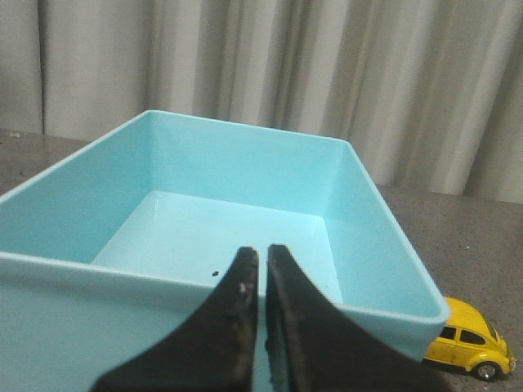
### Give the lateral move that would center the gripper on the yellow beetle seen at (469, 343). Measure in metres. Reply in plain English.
Just about 0.155 m right.

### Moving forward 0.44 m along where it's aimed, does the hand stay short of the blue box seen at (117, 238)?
no

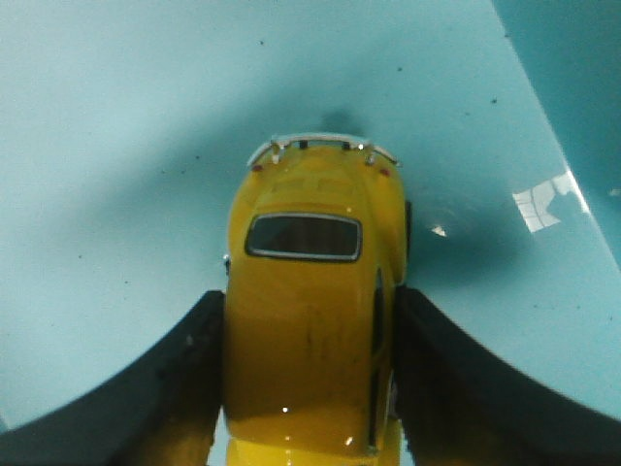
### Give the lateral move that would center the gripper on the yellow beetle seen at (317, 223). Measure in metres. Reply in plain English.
Just about 0.002 m right.

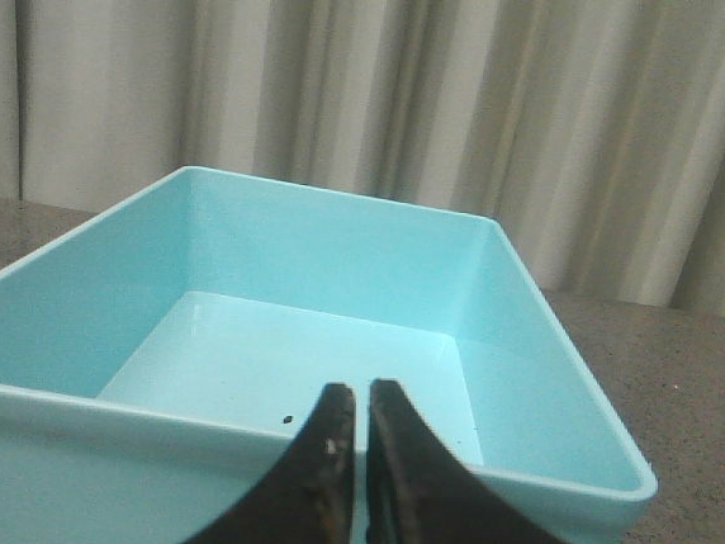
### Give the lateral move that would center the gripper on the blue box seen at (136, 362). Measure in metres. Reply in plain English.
Just about 0.135 m left.

